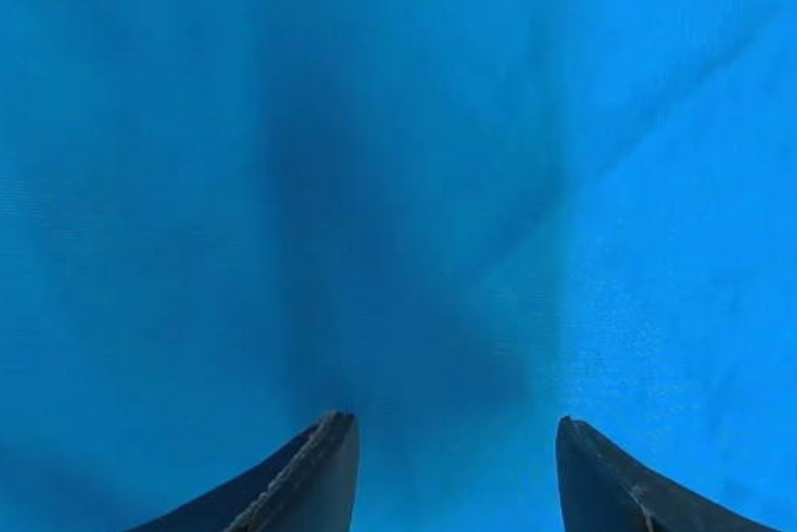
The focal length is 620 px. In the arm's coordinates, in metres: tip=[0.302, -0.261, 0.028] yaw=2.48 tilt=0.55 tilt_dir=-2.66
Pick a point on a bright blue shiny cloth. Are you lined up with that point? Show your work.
Bright blue shiny cloth: pixel (462, 212)
Spot straight below the gripper: (444, 410)
Error right in the image ≈ 0.003 m
Error up in the image ≈ 0.051 m
Image right, in the arm's axes = (cos(yaw), sin(yaw)) = (cos(2.48), sin(2.48)) = (-0.789, 0.614)
Image up, in the arm's axes = (-sin(yaw), cos(yaw)) = (-0.614, -0.789)
Move = error right * image right + error up * image up = 0.003 * (-0.789, 0.614) + 0.051 * (-0.614, -0.789) = (-0.034, -0.038) m
Goal = tip + move = (0.302, -0.261) + (-0.034, -0.038) = (0.268, -0.299) m
Length of the move = sqrt((-0.034)^2 + (-0.038)^2) = 0.051 m
Lined up (within 0.02 m)? 0.051 >= 0.02, so no
